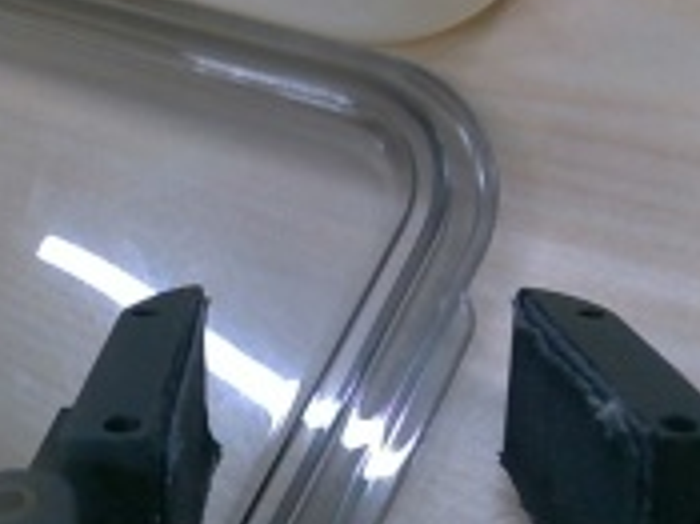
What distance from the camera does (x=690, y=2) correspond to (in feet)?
0.497

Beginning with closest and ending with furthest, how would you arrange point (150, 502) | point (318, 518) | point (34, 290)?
point (150, 502) < point (318, 518) < point (34, 290)

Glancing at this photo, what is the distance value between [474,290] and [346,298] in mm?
19

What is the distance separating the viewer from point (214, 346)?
132 millimetres

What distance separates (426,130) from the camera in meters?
0.146

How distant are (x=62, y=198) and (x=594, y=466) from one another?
0.107 meters

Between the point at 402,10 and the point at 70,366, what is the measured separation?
0.257ft

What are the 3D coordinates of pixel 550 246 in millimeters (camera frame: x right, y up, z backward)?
(30, 2, -133)

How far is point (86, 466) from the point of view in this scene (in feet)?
0.219

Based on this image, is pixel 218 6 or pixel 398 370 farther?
pixel 218 6

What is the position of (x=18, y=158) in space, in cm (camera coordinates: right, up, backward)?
(-6.1, 1.9, -15.7)

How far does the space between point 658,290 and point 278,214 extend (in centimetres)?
5.9

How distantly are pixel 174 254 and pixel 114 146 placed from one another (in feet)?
0.089

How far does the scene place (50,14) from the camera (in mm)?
174

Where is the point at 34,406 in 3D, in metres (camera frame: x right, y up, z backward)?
(-0.048, -0.022, -0.127)

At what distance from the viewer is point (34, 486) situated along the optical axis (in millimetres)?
66

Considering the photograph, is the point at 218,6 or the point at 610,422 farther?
the point at 218,6

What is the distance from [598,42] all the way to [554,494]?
0.294ft

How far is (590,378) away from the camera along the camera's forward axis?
0.261ft

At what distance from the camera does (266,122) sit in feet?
0.497

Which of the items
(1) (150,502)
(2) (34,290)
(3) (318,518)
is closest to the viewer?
(1) (150,502)

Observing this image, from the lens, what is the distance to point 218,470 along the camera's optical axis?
122 mm

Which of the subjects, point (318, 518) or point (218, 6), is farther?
point (218, 6)
